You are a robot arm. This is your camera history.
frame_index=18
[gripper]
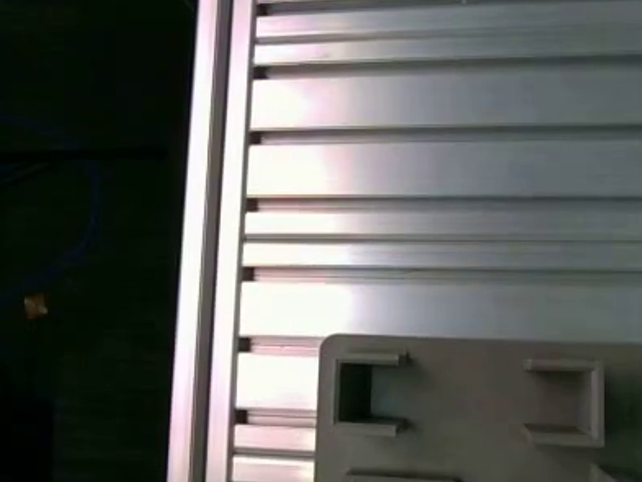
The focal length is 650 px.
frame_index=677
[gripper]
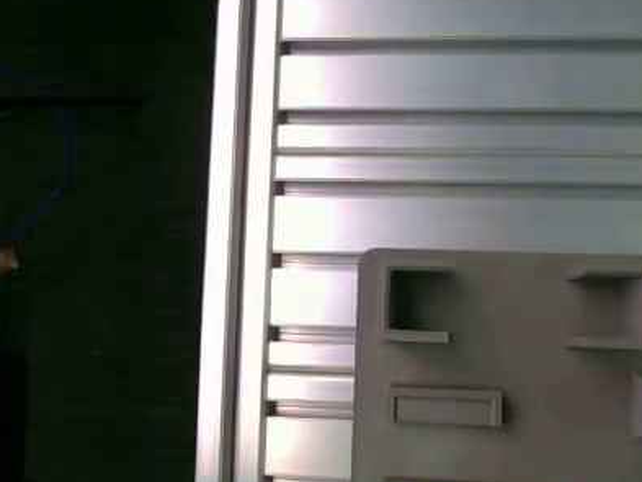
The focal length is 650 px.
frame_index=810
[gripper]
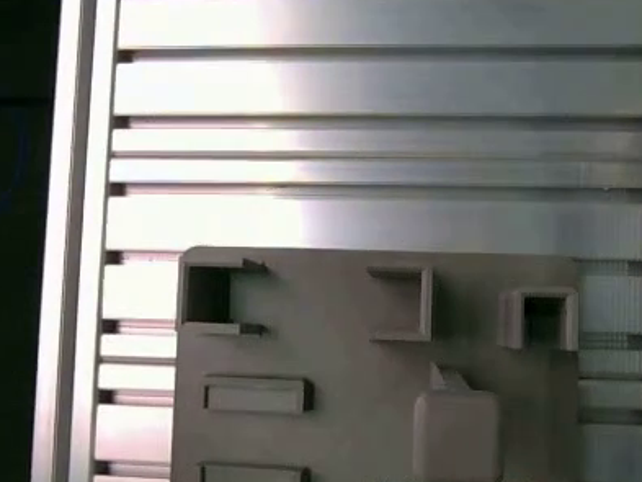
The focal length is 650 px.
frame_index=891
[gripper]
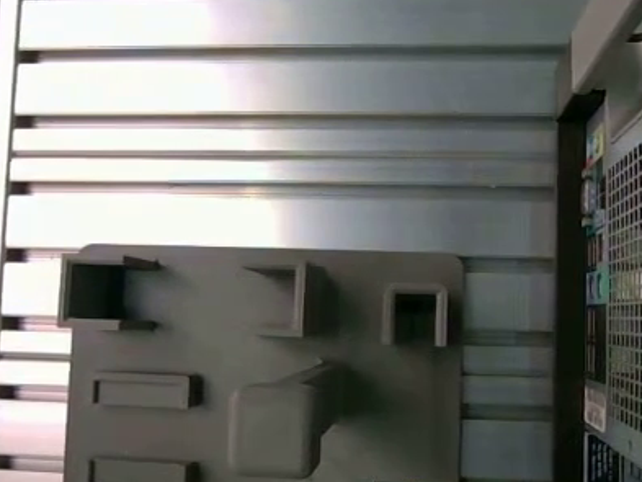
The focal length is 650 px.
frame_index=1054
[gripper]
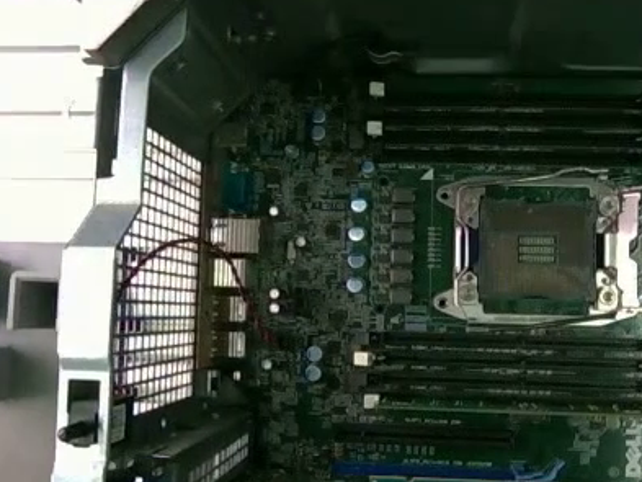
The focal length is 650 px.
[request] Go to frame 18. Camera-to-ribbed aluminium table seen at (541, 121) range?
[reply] 341 millimeters.
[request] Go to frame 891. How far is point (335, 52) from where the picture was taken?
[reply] 370 millimeters.
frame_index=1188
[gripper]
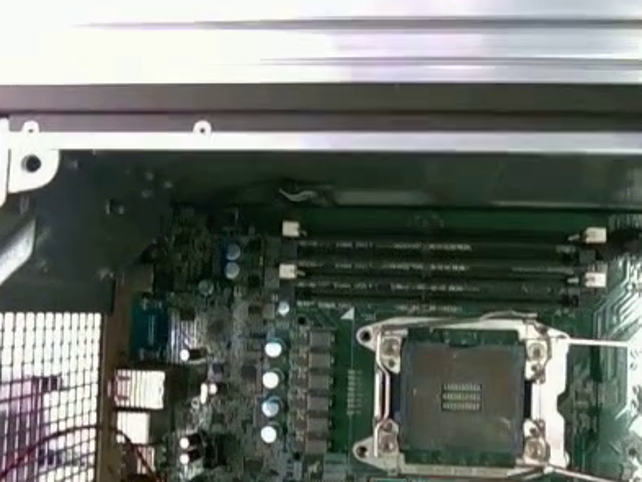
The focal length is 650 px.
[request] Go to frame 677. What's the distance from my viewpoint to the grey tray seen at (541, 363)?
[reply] 315 millimeters.
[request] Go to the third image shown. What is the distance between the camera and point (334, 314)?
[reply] 348 millimeters.
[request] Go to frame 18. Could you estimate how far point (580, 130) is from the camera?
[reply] 337 millimeters.
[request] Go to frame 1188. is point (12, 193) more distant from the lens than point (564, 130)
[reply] Yes.
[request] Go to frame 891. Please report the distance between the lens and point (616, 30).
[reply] 227 millimeters.
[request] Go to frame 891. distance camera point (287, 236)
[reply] 362 millimeters.
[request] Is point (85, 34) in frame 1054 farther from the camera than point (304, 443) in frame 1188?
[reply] No.
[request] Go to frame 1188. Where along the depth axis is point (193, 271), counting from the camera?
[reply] 331 millimeters.
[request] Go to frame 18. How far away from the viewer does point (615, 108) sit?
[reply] 335 millimeters.
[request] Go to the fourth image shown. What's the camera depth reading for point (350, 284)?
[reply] 348 millimeters.
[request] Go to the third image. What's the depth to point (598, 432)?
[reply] 323 millimeters.
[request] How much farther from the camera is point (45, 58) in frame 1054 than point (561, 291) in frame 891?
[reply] 80 millimeters.
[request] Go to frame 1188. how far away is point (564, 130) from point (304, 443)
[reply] 205 millimeters.
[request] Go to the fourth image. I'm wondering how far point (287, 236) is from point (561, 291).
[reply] 149 millimeters.
